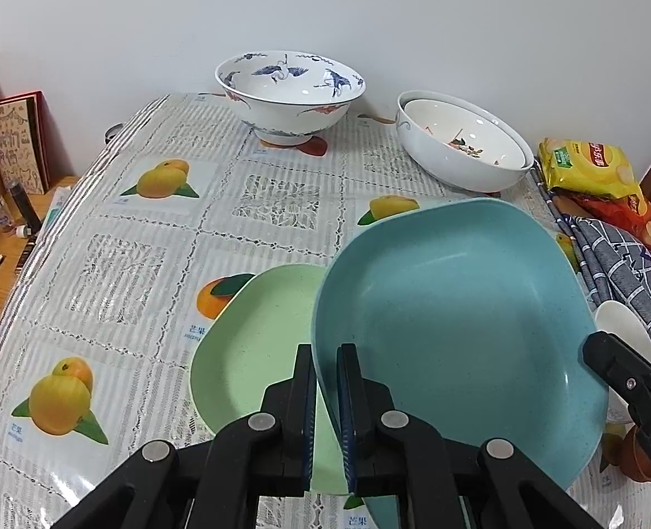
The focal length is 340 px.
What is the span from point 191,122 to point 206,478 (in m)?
0.442

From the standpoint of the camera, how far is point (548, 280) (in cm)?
14.9

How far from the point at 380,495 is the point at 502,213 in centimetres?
13.6

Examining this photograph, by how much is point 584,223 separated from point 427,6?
0.361 metres

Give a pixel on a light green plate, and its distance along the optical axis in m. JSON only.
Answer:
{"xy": [258, 343], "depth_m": 0.221}

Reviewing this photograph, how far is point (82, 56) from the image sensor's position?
0.387 meters

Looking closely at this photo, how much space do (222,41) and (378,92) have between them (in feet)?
0.811

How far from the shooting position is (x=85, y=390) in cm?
18.4

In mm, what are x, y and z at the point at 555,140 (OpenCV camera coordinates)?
(376, -204, 439)

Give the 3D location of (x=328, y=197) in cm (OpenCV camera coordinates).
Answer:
(0.3, -6.9, 34.3)

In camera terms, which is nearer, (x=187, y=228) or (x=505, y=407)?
(x=505, y=407)

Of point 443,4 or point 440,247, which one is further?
point 443,4

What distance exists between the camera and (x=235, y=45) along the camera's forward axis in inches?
16.14

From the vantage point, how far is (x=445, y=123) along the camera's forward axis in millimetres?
454

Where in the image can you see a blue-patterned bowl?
(290, 96)

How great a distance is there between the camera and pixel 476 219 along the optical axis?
151 mm

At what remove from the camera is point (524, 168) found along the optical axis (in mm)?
340

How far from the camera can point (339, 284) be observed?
0.436 ft
